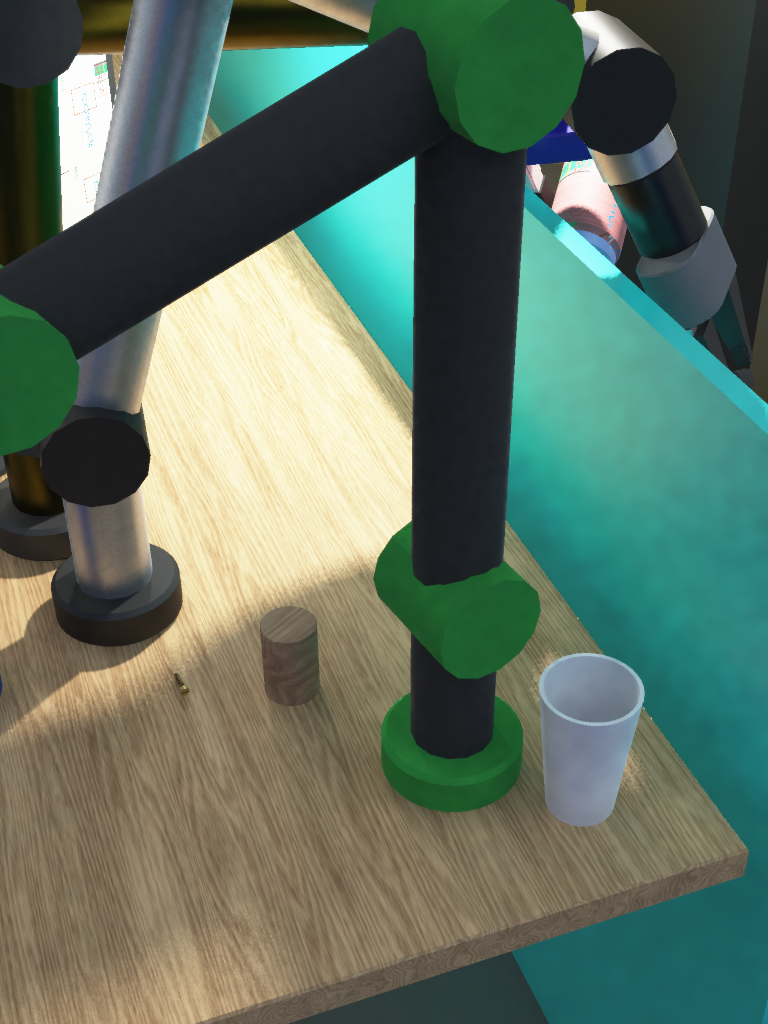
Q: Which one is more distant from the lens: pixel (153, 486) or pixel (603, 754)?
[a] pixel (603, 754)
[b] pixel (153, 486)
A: b
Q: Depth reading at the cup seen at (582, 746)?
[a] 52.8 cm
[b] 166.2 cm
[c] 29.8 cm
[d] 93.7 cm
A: d
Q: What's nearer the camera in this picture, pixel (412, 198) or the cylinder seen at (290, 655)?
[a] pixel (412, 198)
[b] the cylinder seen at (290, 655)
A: b
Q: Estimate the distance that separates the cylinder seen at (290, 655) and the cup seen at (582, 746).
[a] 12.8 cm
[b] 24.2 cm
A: b
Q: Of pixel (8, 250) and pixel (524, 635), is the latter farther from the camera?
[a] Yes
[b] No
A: b
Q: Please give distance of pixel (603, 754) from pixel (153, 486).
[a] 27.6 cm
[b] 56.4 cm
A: b
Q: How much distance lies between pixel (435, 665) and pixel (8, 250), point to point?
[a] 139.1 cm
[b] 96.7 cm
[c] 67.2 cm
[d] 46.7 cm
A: d
